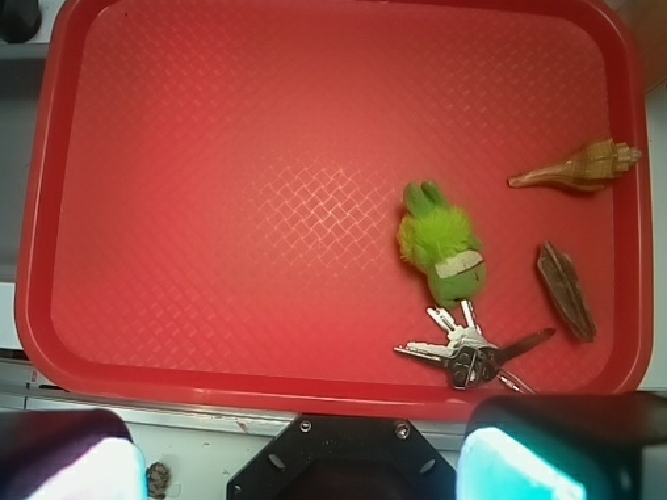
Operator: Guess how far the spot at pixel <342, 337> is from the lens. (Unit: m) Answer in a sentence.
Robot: The spot at pixel <342, 337> lies at roughly 0.286 meters from the camera.
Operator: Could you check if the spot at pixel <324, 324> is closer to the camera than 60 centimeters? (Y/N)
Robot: Y
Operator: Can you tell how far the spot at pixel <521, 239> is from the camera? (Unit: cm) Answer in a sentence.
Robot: The estimated depth of the spot at pixel <521, 239> from the camera is 29.8 centimeters.
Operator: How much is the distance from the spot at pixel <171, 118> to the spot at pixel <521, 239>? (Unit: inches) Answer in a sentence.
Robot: In the real scene, the spot at pixel <171, 118> and the spot at pixel <521, 239> are separated by 10.0 inches, point to point.
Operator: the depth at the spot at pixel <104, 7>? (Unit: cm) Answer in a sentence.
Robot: The spot at pixel <104, 7> has a depth from the camera of 30.9 centimeters.
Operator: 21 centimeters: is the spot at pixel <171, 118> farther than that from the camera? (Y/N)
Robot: Y
